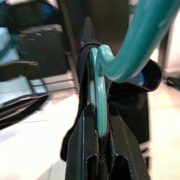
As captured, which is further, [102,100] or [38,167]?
[38,167]

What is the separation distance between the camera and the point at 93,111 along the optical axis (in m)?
0.09

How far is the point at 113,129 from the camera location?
76 mm

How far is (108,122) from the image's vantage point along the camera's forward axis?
7.9 cm

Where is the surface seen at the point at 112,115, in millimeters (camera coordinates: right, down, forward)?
(12, 14, 84)

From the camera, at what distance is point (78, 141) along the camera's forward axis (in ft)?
0.23

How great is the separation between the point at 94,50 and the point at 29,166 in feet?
3.50

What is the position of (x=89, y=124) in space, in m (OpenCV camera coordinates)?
(0.000, 0.017, 0.076)

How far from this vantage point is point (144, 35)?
5.3cm

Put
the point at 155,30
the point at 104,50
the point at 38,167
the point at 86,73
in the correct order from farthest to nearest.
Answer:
the point at 38,167 > the point at 86,73 > the point at 104,50 > the point at 155,30

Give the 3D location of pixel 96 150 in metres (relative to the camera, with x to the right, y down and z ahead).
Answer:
(0.003, 0.026, 0.065)

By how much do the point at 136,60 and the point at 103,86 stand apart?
0.106 ft

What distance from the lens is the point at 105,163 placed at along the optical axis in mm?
71

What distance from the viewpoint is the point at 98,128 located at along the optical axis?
76mm

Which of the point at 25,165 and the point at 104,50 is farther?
the point at 25,165

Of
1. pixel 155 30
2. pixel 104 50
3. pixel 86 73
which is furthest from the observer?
pixel 86 73

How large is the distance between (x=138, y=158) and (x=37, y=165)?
106.0cm

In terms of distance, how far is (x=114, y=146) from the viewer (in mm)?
68

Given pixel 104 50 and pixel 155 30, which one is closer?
pixel 155 30

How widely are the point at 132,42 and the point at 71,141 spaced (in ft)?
0.17

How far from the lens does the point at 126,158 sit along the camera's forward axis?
6.3cm

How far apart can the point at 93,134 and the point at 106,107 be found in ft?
0.06

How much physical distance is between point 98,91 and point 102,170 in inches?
1.56
